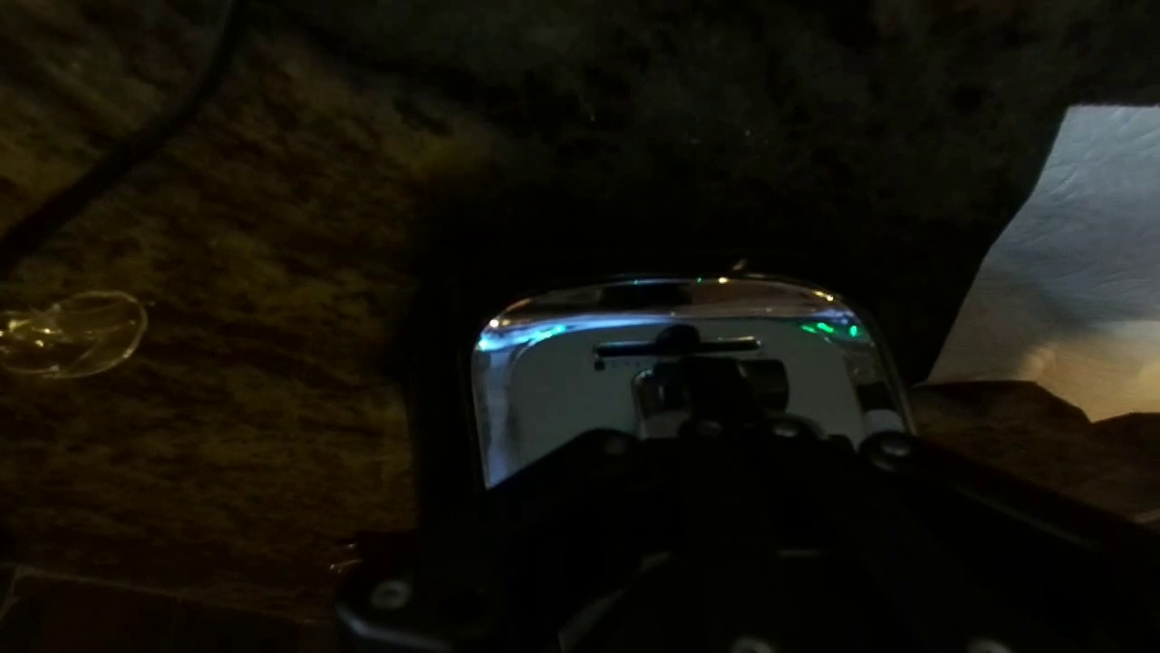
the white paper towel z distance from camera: 11.6 inches.
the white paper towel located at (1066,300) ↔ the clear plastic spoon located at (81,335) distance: 15.8 inches.
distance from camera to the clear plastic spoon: 9.6 inches.
